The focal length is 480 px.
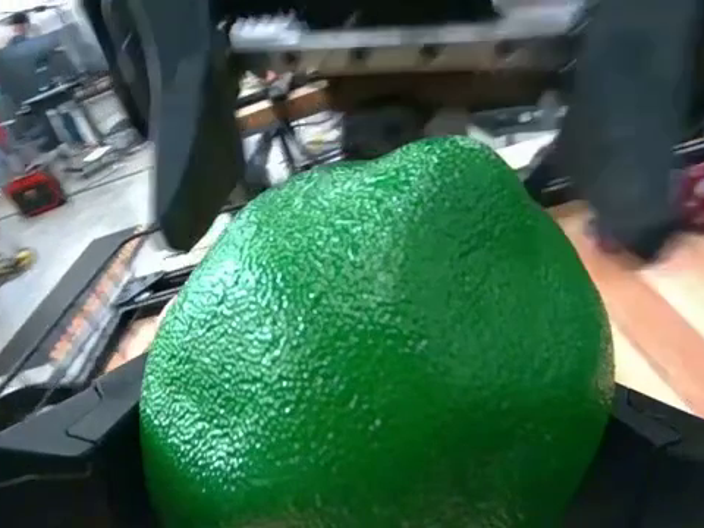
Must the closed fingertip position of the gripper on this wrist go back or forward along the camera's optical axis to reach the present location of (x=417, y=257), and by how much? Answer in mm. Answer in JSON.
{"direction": "back", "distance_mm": 43}

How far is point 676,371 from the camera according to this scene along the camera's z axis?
32.9 centimetres

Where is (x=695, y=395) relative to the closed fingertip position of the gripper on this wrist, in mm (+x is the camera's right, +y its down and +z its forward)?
(212, 62, 202)

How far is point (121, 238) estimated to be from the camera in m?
3.244

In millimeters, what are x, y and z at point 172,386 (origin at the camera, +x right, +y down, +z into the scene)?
(-26, 18, 67)

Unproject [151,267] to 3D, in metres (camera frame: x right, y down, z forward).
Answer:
(-0.283, 0.005, 0.648)

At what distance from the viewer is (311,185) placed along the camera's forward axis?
2.96 inches

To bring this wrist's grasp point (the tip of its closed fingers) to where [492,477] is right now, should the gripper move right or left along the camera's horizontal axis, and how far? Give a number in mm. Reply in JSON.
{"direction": "right", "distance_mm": 19}

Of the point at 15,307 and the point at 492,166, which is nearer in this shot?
the point at 492,166

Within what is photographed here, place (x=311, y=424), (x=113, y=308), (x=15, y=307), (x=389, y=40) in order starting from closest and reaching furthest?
(x=311, y=424)
(x=389, y=40)
(x=113, y=308)
(x=15, y=307)

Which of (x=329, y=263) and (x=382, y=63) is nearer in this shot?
(x=329, y=263)

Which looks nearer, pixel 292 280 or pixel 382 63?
pixel 292 280

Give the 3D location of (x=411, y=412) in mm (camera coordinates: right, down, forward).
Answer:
(7, 19, 61)

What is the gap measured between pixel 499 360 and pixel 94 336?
577 millimetres

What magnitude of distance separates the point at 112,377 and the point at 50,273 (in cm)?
366.1

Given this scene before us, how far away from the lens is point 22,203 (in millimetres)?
4196

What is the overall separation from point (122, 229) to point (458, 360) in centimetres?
370.7

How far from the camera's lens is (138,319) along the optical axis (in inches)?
22.84

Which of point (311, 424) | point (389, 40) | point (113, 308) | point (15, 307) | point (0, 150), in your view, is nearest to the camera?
point (311, 424)

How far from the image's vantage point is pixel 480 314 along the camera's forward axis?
67mm

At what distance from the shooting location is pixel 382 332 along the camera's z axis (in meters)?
0.063

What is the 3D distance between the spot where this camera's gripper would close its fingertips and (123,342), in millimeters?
522

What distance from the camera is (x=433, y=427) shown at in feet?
0.204

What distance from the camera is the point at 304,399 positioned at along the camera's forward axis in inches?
2.41

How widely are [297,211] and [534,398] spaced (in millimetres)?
42

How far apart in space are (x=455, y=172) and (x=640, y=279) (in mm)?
397
